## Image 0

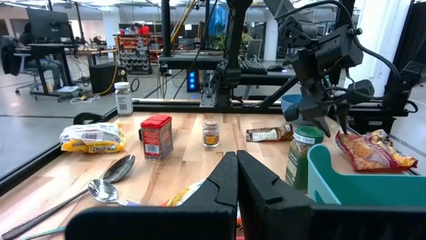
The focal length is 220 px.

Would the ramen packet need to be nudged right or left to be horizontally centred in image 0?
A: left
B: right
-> A
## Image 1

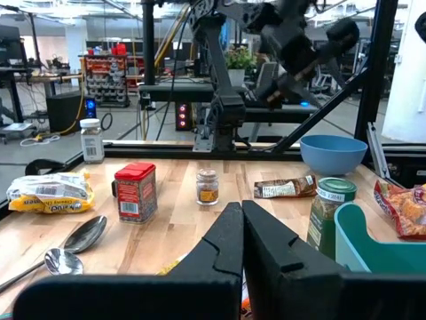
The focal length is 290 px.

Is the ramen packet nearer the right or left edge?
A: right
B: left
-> B
